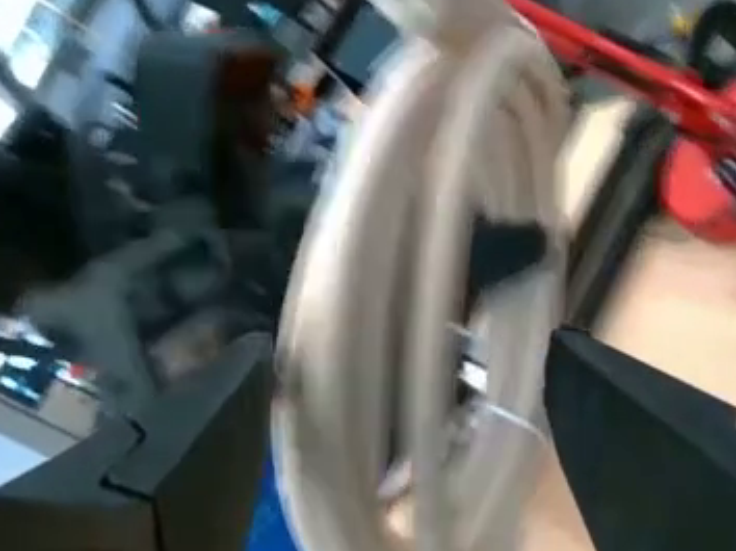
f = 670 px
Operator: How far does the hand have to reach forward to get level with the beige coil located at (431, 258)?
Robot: 0.9 centimetres in the pointing direction.
